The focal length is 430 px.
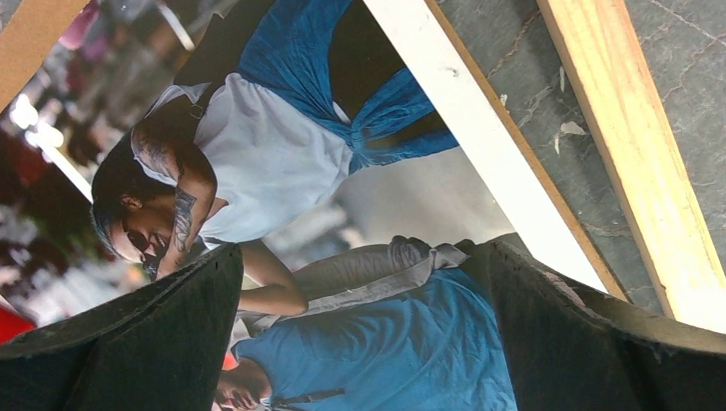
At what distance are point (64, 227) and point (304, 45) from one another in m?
0.161

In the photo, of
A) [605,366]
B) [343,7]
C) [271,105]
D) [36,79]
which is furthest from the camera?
[36,79]

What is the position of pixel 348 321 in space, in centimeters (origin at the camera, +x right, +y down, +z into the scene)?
(-0.7, 5.3, 19.8)

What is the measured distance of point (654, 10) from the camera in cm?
12.5

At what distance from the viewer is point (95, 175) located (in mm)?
200

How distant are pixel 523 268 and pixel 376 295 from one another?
3.37 inches

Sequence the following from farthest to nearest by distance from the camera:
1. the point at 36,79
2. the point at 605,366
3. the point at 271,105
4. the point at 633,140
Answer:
the point at 36,79, the point at 271,105, the point at 633,140, the point at 605,366

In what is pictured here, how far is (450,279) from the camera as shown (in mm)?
176

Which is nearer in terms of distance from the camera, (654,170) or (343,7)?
(654,170)

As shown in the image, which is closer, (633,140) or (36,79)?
(633,140)

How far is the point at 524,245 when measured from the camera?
162 millimetres

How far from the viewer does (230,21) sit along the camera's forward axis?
15.5 cm

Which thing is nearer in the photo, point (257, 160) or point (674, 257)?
point (674, 257)

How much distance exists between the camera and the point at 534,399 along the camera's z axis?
4.21 inches

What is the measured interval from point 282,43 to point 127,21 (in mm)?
64

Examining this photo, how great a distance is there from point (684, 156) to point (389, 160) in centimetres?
9.8

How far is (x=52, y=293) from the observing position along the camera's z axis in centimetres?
24.2

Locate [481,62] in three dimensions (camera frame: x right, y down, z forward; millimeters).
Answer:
(40, -48, 142)

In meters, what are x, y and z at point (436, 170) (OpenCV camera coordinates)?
(0.027, -0.013, 0.158)

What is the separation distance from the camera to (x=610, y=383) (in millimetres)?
74

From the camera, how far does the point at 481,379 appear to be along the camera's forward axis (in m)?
0.192

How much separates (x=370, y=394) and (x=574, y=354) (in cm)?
14.6

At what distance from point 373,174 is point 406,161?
0.046 feet
